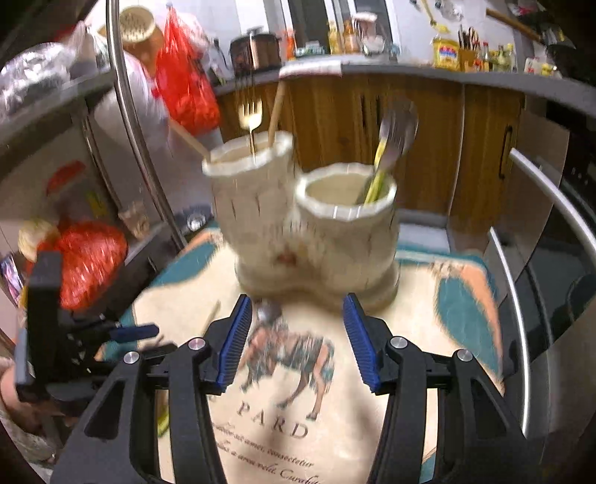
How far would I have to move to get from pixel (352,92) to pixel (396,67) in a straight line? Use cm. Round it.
22 centimetres

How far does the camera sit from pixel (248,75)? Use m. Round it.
0.93 metres

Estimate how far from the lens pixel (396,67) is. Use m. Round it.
0.61 metres

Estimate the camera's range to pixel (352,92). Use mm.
772 millimetres

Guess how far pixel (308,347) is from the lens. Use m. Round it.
0.20 metres

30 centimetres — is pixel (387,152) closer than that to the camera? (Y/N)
Y

